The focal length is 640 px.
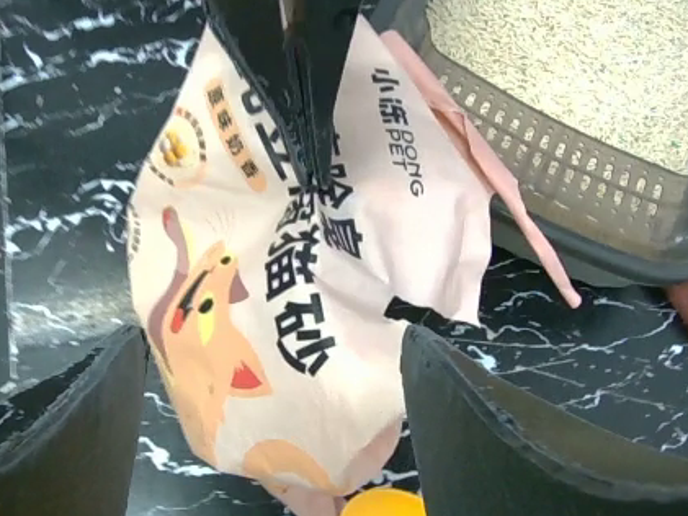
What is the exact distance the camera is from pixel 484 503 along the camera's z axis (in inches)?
3.72

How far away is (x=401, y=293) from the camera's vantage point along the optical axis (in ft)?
0.838

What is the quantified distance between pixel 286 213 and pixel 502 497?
0.188 meters

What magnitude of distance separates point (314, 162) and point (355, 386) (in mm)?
86

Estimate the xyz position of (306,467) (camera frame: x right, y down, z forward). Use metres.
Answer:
(-0.014, 0.076, 0.231)

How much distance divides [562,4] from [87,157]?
0.373 metres

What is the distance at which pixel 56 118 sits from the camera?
0.429 m

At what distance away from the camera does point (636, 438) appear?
415 millimetres

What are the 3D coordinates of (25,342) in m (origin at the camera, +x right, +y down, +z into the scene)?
(-0.193, 0.051, 0.371)

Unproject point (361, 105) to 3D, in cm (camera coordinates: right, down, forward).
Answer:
(0.7, -6.4, 27.2)

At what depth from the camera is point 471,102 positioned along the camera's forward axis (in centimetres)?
39.1

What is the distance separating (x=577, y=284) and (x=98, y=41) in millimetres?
382

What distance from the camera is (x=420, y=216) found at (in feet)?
0.883

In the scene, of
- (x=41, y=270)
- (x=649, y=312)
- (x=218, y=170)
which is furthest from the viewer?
(x=649, y=312)

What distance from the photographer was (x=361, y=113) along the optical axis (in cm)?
27.1

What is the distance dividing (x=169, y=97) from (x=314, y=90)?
26.7cm

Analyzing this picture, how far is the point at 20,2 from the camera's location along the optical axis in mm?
459

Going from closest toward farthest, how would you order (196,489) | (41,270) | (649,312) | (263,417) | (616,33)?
(263,417) → (196,489) → (41,270) → (649,312) → (616,33)

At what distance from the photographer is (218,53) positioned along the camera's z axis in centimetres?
27.8

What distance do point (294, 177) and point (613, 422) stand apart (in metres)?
0.279

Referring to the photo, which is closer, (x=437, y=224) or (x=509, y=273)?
(x=437, y=224)

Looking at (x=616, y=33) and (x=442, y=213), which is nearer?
(x=442, y=213)
